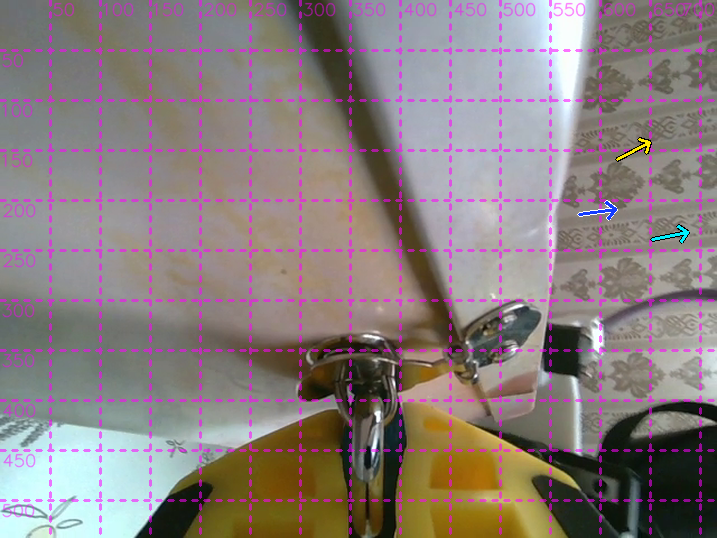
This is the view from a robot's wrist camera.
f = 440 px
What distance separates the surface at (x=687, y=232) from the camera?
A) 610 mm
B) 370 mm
A
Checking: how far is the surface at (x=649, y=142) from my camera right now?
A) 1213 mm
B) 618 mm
B
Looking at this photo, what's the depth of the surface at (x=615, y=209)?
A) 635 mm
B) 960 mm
A
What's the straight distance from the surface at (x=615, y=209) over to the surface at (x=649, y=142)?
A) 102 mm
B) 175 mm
A
